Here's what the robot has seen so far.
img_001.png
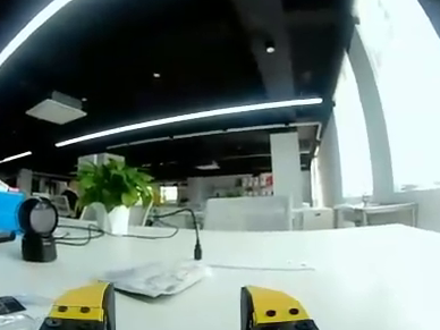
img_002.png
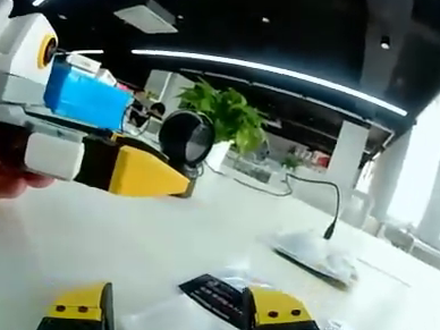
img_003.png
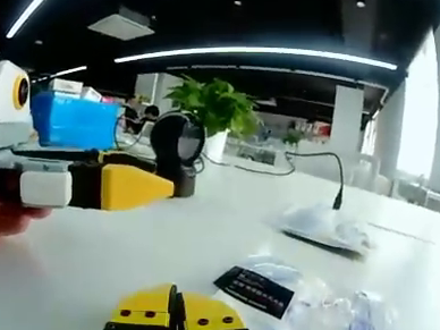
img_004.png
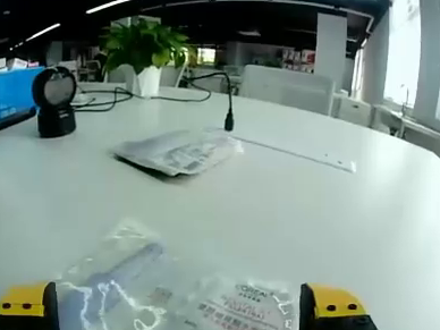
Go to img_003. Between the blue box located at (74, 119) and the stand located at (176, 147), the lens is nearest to the stand.
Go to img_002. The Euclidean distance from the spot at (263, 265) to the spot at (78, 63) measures 56.2 cm.
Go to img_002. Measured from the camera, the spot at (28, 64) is 11.0 cm away.
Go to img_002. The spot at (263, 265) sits 24.5 cm from the camera.
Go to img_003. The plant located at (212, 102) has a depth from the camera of 83.6 cm.
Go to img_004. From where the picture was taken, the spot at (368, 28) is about 390.8 cm away.
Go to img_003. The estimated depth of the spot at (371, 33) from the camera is 253.5 cm.
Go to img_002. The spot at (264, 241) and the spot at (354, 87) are 412.8 cm apart.
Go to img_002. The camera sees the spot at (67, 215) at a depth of 17.9 cm.
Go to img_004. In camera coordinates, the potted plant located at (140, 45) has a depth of 75.2 cm.
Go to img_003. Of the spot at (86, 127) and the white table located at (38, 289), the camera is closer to the white table located at (38, 289).
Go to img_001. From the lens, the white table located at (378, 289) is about 25.0 cm away.
